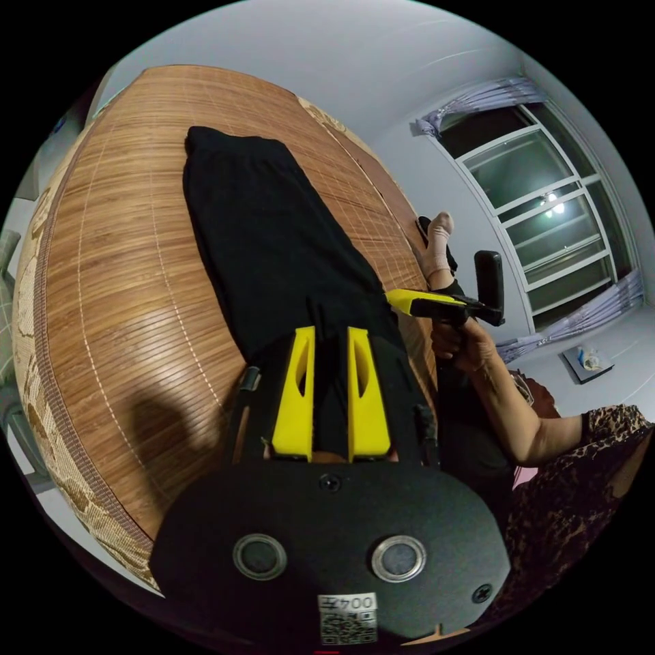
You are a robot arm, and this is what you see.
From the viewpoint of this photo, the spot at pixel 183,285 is 12.7 cm away.
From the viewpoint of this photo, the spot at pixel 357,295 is 27.2 cm away.
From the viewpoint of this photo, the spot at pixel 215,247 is 14.2 cm away.
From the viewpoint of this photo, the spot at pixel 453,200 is 159.9 cm away.
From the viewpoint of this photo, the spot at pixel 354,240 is 35.5 cm away.
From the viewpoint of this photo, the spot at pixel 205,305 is 13.7 cm away.
